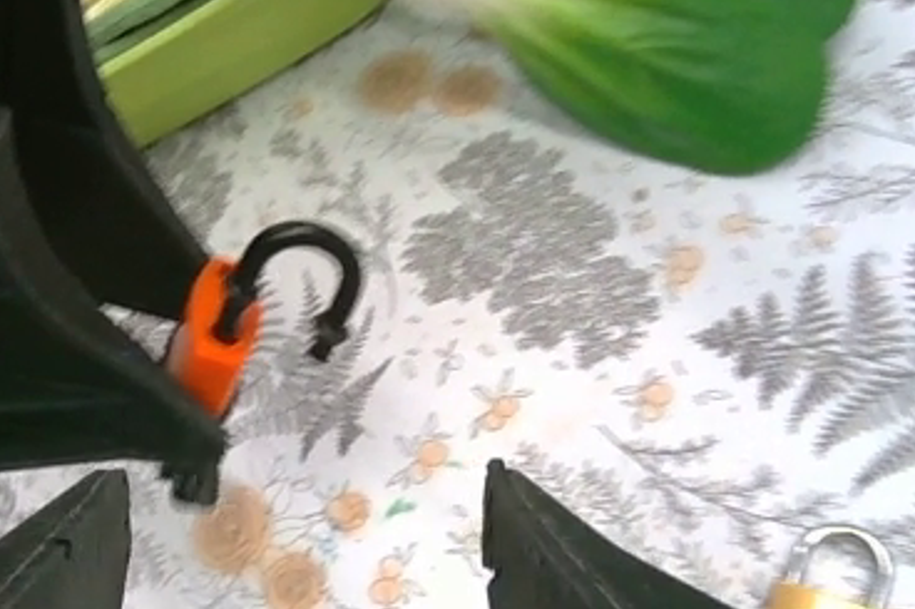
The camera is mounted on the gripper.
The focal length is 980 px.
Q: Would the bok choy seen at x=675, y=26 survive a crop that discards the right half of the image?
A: no
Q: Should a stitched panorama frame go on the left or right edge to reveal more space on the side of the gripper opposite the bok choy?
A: left
